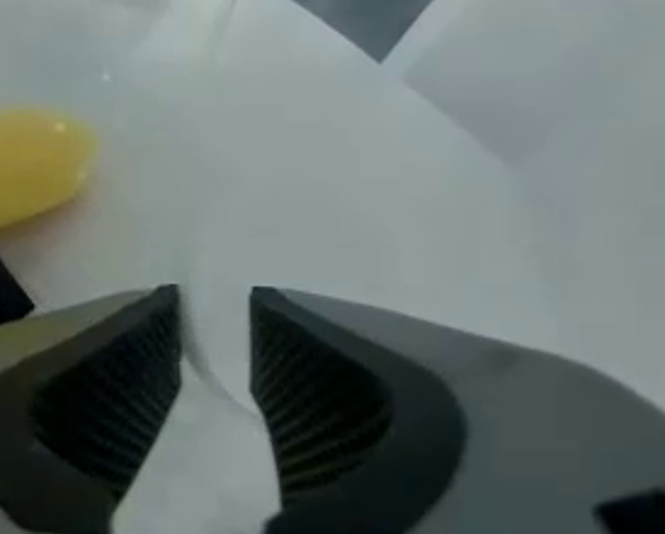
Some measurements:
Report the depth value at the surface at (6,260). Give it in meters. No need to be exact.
Roughly 0.13 meters from the viewpoint.

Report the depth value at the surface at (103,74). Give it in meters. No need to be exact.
Roughly 0.17 meters from the viewpoint.

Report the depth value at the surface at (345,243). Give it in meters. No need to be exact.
Roughly 0.23 meters from the viewpoint.

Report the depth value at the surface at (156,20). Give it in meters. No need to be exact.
Roughly 0.19 meters from the viewpoint.

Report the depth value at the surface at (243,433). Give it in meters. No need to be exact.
Roughly 0.18 meters from the viewpoint.

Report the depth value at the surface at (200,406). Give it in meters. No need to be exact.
Roughly 0.17 meters from the viewpoint.

